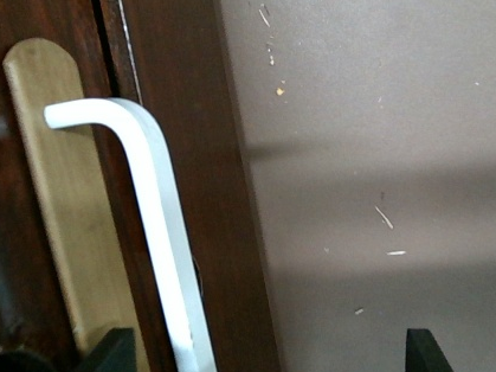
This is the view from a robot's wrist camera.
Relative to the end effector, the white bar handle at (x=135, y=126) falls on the left.
